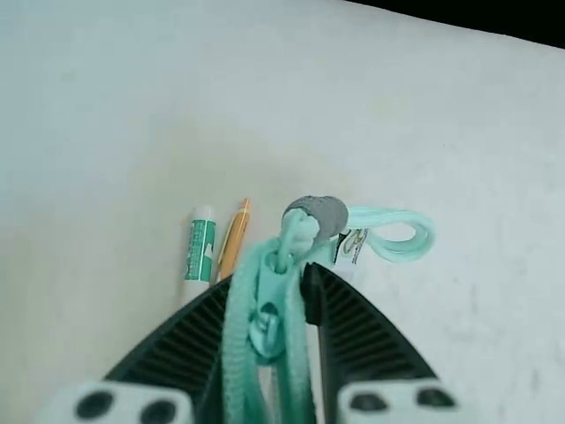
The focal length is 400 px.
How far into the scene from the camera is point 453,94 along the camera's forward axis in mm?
326

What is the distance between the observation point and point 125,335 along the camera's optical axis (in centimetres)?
30.8

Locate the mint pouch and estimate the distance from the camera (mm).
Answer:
(240, 354), 103 mm

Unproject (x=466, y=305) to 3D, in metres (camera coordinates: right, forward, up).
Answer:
(0.128, 0.292, -0.068)

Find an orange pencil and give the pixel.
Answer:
[234, 241]

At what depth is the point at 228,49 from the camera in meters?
0.352

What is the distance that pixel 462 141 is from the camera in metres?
0.317

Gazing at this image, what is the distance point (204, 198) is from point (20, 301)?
169 millimetres

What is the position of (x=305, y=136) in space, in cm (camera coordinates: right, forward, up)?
(1.2, 32.9, 6.3)

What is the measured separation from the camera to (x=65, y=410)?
6.8cm

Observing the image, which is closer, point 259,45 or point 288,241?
point 288,241

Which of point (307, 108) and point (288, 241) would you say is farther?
point (307, 108)

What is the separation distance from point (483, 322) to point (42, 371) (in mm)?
334

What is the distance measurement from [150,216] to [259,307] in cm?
23.4

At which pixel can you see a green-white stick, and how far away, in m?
[200,250], 0.296 m

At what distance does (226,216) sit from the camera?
31.9 cm

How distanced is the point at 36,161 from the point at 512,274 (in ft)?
1.301

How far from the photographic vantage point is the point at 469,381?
282 mm

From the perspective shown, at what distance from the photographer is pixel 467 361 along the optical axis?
0.934 ft
